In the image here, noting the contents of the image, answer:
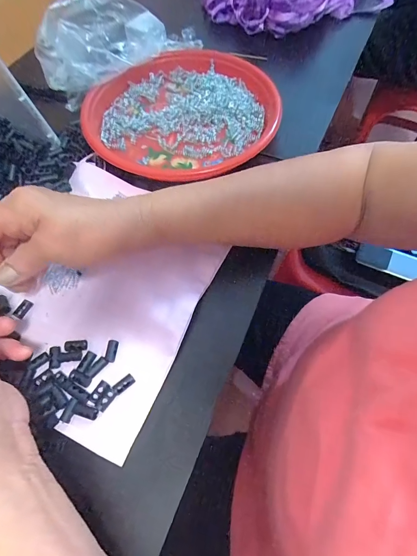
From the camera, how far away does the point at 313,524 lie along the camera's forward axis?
215mm

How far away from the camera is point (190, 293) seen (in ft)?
0.972

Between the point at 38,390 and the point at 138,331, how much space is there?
9.5 cm

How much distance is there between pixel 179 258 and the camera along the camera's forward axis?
288mm

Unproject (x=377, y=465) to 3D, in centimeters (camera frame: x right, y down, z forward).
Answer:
(10.2, 11.4, 19.1)

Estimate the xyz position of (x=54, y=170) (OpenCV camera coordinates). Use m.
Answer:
(-0.182, -0.127, 0.372)

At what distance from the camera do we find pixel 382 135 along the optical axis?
4.371ft

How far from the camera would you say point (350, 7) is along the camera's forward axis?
0.510m

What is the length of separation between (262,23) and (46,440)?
0.606 metres

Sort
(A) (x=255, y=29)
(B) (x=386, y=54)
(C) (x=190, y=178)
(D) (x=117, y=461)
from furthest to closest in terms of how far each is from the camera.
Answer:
(B) (x=386, y=54) → (A) (x=255, y=29) → (C) (x=190, y=178) → (D) (x=117, y=461)

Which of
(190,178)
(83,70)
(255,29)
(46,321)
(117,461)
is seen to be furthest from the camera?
(255,29)

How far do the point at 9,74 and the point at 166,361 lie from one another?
325 mm

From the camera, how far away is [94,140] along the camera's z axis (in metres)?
0.357

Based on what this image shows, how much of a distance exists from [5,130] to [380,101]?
112.7 centimetres

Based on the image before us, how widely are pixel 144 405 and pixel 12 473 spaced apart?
0.326 ft

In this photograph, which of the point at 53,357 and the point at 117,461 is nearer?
the point at 117,461

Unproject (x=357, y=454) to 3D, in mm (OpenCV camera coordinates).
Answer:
(97, 115, 206)

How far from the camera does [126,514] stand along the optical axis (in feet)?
0.745

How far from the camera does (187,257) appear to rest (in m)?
0.290

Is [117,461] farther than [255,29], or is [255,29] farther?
[255,29]

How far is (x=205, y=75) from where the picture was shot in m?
0.433

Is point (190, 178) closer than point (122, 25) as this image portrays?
Yes

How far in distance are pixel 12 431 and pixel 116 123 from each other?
1.167ft
